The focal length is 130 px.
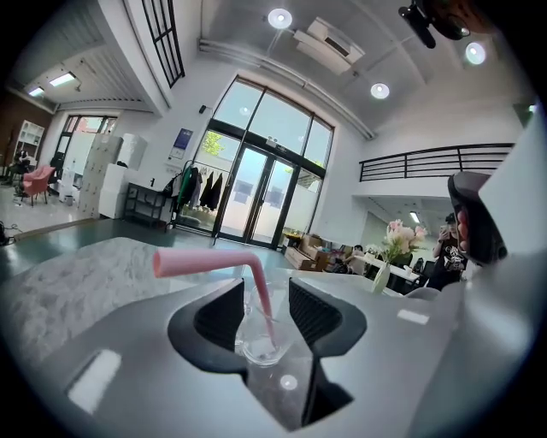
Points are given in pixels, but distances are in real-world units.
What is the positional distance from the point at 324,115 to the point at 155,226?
214.77 inches

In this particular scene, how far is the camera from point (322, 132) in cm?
362.8

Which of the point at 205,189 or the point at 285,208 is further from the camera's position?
the point at 285,208

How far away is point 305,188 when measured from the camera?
3641 mm

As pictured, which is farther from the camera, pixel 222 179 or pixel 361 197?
pixel 361 197

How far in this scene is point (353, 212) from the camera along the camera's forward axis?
4.023 meters

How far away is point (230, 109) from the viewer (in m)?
2.649

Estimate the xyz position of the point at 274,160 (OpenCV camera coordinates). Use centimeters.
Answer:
(11.4, -148.3, 324.5)

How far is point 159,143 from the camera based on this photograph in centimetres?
198.1

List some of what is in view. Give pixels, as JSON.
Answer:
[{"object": "straw", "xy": [206, 261]}, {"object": "cup", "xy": [261, 334]}]

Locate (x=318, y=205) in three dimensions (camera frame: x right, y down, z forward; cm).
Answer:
(143.0, -32.0, 370.4)

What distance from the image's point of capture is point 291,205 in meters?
3.532

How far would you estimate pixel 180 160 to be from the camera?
2206 millimetres

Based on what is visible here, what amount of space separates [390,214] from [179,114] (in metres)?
8.436

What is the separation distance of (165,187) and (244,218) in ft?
6.153

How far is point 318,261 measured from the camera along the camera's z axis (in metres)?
2.859

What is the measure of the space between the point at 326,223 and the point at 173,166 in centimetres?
413.9

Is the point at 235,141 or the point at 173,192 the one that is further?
the point at 235,141
